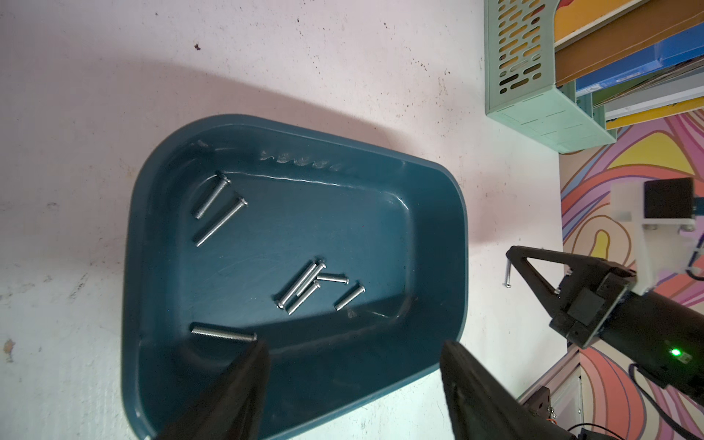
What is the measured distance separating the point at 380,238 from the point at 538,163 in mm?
436

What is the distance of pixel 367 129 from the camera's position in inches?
10.09

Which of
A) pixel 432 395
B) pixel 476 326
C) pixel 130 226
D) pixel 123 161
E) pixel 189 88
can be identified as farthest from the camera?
pixel 476 326

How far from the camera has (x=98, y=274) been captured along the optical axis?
0.469ft

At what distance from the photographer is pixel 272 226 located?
19.7 centimetres

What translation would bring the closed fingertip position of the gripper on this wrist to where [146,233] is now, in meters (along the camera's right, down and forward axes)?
(-0.091, -0.044, 0.013)

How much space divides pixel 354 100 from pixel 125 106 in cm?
17.9

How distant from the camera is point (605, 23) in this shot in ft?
0.944

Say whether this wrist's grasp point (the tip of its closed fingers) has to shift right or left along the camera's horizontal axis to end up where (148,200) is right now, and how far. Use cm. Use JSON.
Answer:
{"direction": "left", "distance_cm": 8.8}

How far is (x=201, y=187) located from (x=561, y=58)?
449 millimetres

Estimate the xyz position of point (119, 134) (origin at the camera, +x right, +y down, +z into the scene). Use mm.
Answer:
(-143, -47, 150)

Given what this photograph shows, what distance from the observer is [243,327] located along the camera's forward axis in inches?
7.21

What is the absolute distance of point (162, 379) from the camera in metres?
0.130

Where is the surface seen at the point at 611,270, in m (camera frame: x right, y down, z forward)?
(0.241, 0.047, 0.228)

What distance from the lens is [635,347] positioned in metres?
0.206

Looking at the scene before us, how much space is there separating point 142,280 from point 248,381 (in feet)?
0.216

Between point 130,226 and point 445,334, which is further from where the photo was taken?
point 445,334

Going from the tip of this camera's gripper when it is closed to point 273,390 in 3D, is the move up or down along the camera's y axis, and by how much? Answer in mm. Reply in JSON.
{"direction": "down", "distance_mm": 60}

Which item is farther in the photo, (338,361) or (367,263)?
(367,263)

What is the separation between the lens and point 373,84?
26.3 cm

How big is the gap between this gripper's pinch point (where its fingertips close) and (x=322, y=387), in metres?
0.101

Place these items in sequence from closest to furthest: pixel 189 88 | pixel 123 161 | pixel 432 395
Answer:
pixel 123 161 → pixel 189 88 → pixel 432 395

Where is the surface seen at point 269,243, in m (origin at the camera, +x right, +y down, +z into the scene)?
(-0.066, 0.020, 0.195)

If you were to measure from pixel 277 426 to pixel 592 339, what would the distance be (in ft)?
0.864

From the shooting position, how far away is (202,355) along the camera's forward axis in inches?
6.64

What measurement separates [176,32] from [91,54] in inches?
1.96
